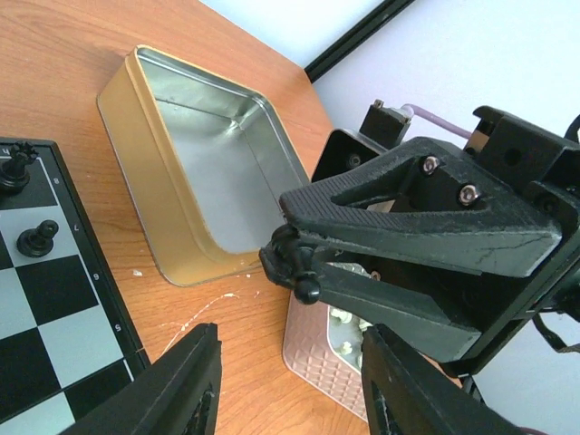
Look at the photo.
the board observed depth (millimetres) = 174
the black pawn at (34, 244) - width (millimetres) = 15
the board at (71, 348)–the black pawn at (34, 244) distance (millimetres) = 56
